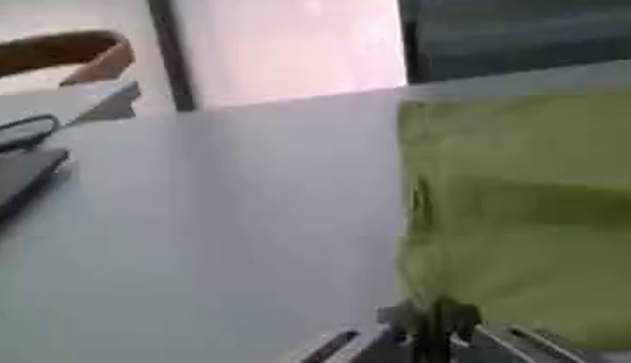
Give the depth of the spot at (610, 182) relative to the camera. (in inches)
Its depth is about 11.6 inches.
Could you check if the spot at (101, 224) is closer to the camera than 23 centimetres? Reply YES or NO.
NO
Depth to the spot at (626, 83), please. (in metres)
Approximately 0.447 metres.
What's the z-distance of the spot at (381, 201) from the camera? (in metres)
It's 0.329 metres away.
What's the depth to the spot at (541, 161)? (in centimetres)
The spot at (541, 161) sits about 33.5 centimetres away.
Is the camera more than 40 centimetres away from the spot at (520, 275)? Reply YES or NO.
NO
